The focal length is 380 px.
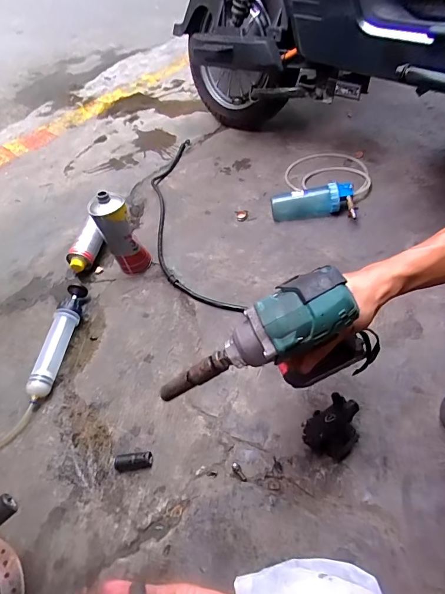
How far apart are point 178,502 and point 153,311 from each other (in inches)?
15.61

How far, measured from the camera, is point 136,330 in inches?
32.51

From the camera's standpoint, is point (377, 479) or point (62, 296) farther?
point (62, 296)

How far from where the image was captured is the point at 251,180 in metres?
1.091

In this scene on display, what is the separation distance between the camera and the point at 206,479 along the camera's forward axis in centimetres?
61.3

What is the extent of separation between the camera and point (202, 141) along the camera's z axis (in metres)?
1.248

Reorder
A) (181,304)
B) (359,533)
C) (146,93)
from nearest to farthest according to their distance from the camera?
(359,533)
(181,304)
(146,93)

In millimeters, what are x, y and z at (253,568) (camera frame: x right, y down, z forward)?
(43, 372, 515)

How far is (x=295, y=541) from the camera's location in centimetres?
52.9

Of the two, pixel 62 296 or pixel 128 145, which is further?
pixel 128 145

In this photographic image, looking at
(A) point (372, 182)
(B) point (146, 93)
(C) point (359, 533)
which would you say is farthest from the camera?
(B) point (146, 93)

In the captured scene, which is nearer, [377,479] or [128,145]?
[377,479]

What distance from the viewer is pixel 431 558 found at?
49.0cm

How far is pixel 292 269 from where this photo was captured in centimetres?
87.8

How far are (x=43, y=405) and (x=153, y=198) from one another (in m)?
0.633

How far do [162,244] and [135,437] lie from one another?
490 mm

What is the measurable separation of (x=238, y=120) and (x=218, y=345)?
816 millimetres

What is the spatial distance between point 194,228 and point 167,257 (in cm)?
12.0

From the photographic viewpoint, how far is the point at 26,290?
955 millimetres

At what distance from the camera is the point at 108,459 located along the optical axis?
0.660 m

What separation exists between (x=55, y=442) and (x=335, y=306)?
0.603 m

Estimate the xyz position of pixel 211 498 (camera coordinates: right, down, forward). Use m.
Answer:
(-0.017, 0.313, 0.587)

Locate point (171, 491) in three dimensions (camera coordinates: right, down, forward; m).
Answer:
(-0.082, 0.313, 0.607)
